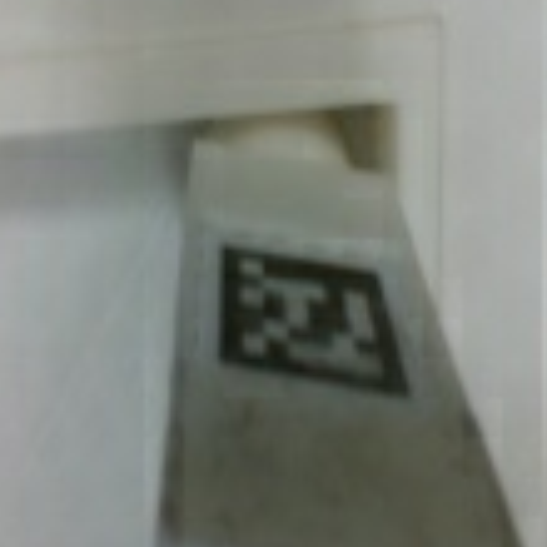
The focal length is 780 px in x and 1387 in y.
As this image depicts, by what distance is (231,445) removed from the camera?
0.228 feet

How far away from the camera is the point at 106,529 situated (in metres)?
0.158

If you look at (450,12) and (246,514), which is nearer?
(246,514)

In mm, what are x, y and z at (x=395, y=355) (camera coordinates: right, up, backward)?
(13, -5, -84)

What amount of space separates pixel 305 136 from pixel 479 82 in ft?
0.088

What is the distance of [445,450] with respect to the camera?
74mm

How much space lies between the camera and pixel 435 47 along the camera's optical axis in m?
0.116

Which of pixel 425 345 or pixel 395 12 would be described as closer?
pixel 425 345

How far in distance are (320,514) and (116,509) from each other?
0.100 metres

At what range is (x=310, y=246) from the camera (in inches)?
3.52

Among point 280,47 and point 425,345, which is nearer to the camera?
point 425,345

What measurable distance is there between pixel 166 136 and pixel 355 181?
0.135 feet

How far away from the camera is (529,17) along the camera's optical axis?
0.380 ft

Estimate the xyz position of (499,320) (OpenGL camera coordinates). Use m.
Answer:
(0.036, -0.004, -0.125)

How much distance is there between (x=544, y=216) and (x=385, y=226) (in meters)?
0.038

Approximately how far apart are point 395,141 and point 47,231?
0.217ft

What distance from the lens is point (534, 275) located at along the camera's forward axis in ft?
0.405

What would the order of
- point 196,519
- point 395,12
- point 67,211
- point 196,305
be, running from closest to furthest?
1. point 196,519
2. point 196,305
3. point 395,12
4. point 67,211

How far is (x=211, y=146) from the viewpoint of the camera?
0.118 m

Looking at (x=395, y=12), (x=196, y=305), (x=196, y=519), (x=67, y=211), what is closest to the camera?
(x=196, y=519)

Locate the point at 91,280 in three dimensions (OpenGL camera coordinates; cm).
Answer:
(-3.4, -0.1, -14.7)

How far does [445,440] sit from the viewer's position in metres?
0.075

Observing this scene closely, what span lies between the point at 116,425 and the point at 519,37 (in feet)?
0.278
